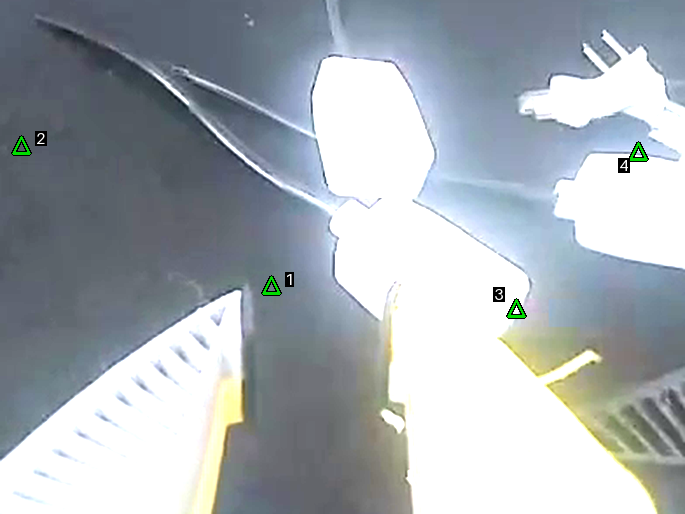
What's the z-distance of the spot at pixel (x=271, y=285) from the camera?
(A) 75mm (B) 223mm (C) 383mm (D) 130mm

(B) 223mm

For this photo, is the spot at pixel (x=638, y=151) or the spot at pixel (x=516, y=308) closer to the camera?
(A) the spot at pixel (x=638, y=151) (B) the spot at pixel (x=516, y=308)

(B) the spot at pixel (x=516, y=308)

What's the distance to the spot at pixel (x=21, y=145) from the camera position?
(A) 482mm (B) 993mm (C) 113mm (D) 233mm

(D) 233mm

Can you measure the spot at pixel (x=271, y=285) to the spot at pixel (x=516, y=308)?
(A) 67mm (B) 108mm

(A) 67mm

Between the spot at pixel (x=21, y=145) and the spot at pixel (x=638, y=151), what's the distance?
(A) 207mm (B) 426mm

(A) 207mm

